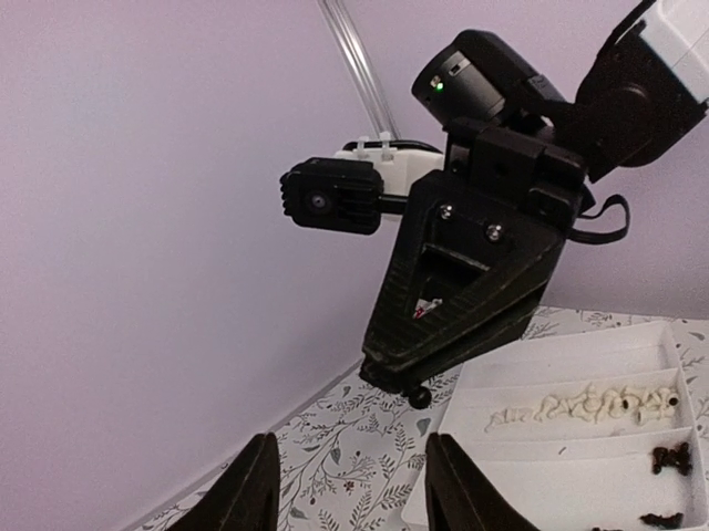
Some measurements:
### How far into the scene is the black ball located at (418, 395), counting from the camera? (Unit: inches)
4.6

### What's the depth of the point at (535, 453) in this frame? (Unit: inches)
12.2

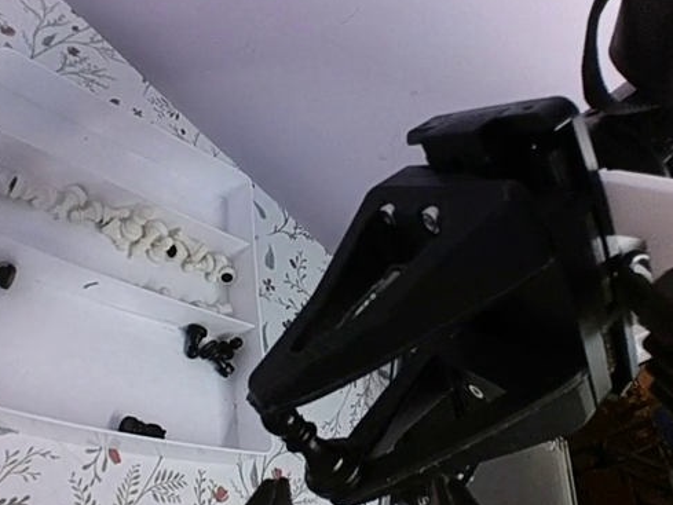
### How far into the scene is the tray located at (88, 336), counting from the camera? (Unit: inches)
10.8

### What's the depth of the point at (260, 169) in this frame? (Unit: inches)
22.1

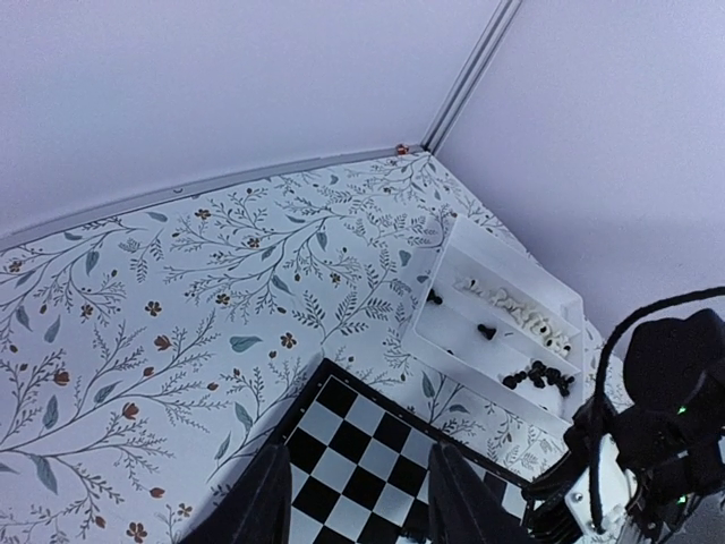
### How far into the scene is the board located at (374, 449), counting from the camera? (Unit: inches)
12.8

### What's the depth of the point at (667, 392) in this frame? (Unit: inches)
6.3

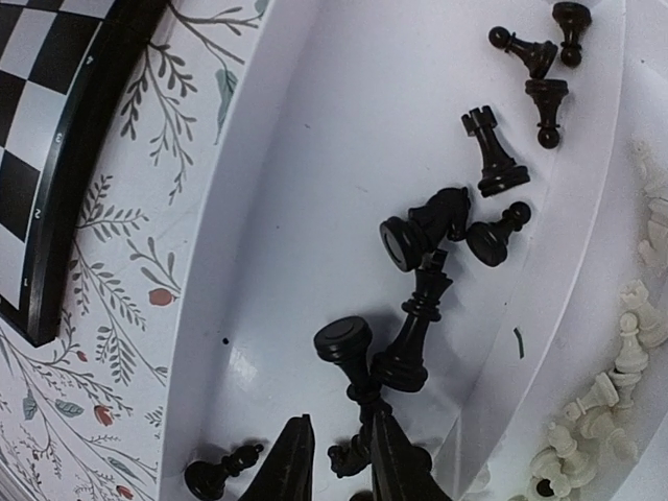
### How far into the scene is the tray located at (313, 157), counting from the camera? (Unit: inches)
4.6

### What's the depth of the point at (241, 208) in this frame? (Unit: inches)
4.4

